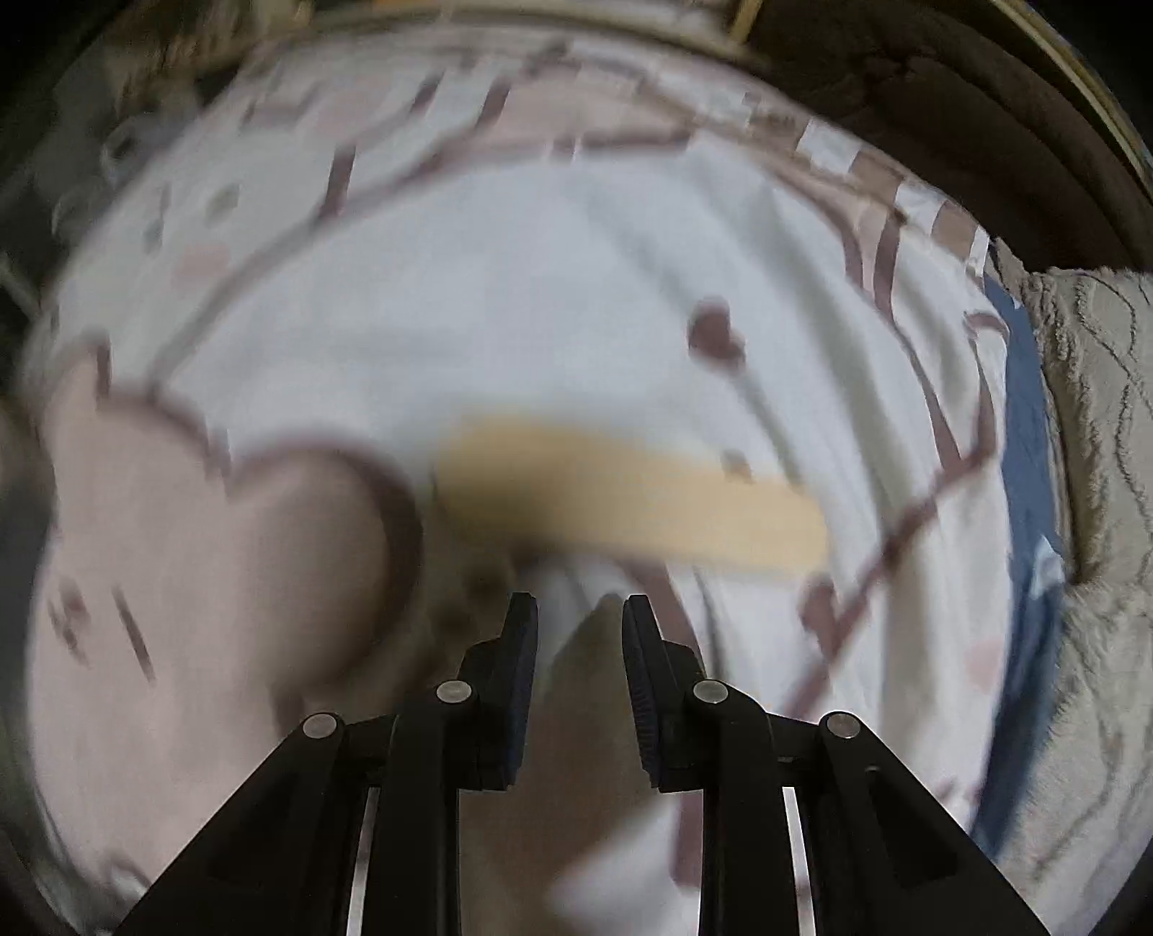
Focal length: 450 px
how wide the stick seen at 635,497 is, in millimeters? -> 40 mm
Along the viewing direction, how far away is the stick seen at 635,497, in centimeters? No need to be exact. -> 14 cm
